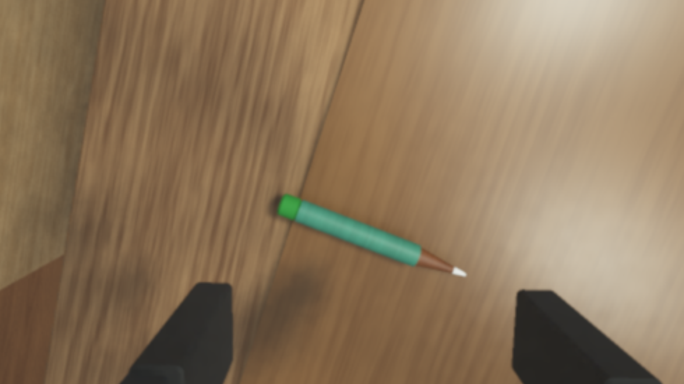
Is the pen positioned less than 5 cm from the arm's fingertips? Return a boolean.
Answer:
False
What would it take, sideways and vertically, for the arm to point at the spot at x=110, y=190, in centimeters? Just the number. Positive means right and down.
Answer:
[-11.1, -1.2]
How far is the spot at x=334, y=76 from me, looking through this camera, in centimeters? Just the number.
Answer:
19.3
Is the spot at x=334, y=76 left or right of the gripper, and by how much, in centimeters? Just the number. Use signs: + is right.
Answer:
-0.9
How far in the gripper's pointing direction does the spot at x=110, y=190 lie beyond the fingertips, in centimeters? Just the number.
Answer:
9.9
